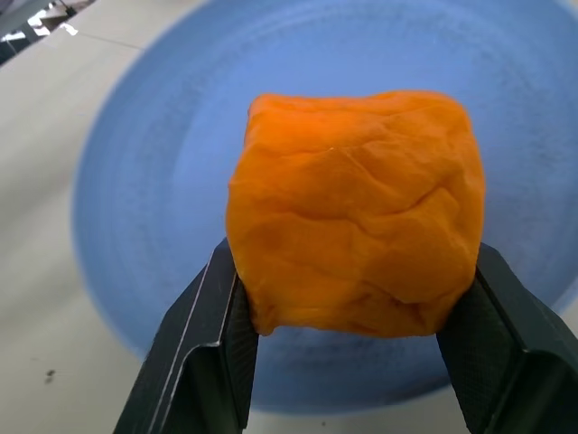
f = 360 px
> How far away from the viewer does the orange fruit at (358, 212) sit in cm?
6.6
> Tell me how far into the scene the point at (223, 59) sits, measured from the camera. Report lengths in cm.
20.4
> Is the point at (41, 391) less than 20cm out from the lens? Reply YES or NO.
YES.
> Estimate how far from the lens the point at (217, 99) is. Report lengths in cm.
20.0
> If you measured straight from the orange fruit at (358, 212) to the point at (330, 311) with a ruler, what would you get in cm?
2.0
> Straight-line distance, the point at (223, 59) to the point at (41, 391) in cm?
18.6
> Which sits in front relative to the camera, the point at (335, 210) or the point at (228, 84)?
point at (335, 210)
> Camera distance of the point at (393, 173) in cm?
6.6
